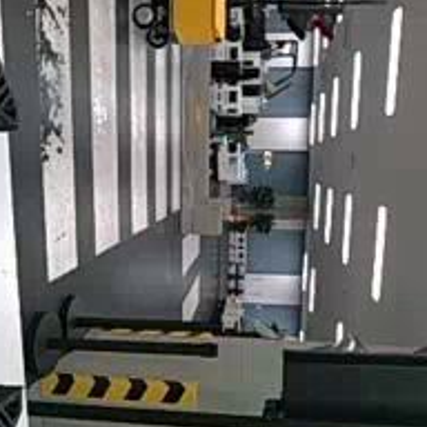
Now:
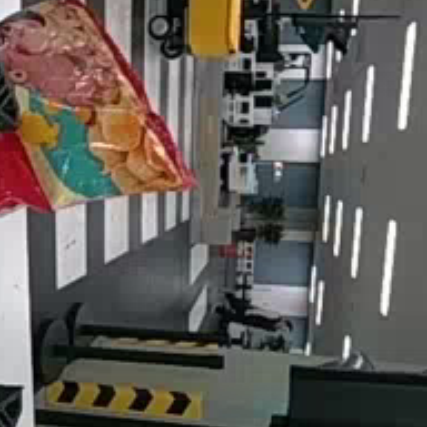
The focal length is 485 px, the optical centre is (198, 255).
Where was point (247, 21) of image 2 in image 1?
[233, 8]
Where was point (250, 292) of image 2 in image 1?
[242, 282]
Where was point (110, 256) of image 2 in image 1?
[101, 248]
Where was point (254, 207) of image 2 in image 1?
[245, 197]
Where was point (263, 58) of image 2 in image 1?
[250, 47]
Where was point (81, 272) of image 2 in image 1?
[72, 264]
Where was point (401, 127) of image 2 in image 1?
[389, 113]
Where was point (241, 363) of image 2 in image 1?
[235, 351]
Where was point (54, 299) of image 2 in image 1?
[46, 291]
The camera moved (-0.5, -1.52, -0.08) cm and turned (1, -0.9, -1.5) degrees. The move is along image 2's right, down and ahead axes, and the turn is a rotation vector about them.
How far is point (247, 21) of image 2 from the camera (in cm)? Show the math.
Match in image 1: (233, 8)
Lens distortion: small
Without the rotation = (233, 8) rotated by (-1, 0.9, 1.5) degrees = (247, 19)
Shift in y = 19 - 21 = -2 px, too small to triangulate
Depth ≈ 829.8 cm
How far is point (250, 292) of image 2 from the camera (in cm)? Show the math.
Match in image 1: (242, 282)
Lens distortion: small
Without the rotation = (242, 282) rotated by (-1, 0.9, 1.5) degrees = (249, 292)
Shift in x = 249 - 250 = -1 px, too small to triangulate
Depth ≈ 1216.5 cm
